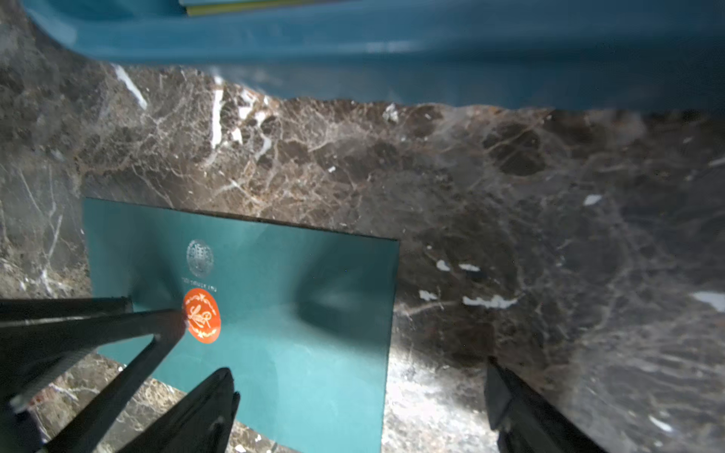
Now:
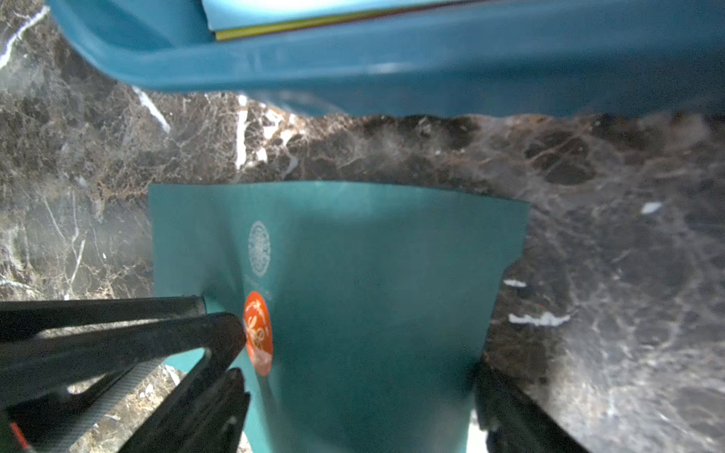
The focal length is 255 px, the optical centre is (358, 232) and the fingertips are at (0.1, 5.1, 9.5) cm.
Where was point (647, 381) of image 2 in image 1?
[581, 360]
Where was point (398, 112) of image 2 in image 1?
[367, 98]
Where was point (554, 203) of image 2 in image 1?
[507, 192]
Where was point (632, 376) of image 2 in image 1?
[568, 355]
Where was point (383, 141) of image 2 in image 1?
[353, 126]
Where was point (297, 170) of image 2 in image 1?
[270, 151]
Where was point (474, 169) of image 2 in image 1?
[436, 157]
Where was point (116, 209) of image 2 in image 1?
[93, 185]
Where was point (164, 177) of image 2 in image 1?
[141, 154]
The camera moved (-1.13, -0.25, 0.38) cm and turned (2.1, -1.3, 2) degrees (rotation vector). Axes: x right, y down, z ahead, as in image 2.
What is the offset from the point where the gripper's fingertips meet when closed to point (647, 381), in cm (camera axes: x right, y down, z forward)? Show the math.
In image 1: (581, 360)
Lens distortion: small
Without the rotation = (581, 360) rotated by (-2.1, 1.3, -2) degrees = (601, 366)
Shift in x = 601 - 647 = -46 px
Pixels from centre = 601 - 358 = 243 px
Depth = (focal length × move right - pixels from centre × move ahead) / shift = (255 × (-1.13) - 243 × 0.38) / (-46) = (-288.15 - 92.34) / (-46) = -380.49 / (-46) = 8.3 cm
Right of the camera ≈ 9.4 cm
Down from the camera ≈ 4.5 cm
From the fingertips = (right, down, depth) - fingertips = (9.4, 4.5, 8.3) - (0.1, 5.1, 9.5) = (9.3, -0.6, -1.2) cm
Between the fingers? no
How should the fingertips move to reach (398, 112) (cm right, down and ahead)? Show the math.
In image 1: (367, 98)
Lens distortion: small
Without the rotation = (367, 98) rotated by (-2.1, 1.3, -2) degrees = (368, 109)
Shift in x = 368 - 398 = -30 px
Pixels from centre = 368 - 358 = 10 px
Depth = (focal length × move right - pixels from centre × move ahead) / shift = (255 × (-1.13) - 10 × 0.38) / (-30) = (-288.15 - 3.8) / (-30) = -291.95 / (-30) = 9.7 cm
Right of the camera ≈ 1.5 cm
Down from the camera ≈ -4.3 cm
From the fingertips = (right, down, depth) - fingertips = (1.5, -4.3, 9.7) - (0.1, 5.1, 9.5) = (1.4, -9.4, 0.2) cm
Between the fingers? no
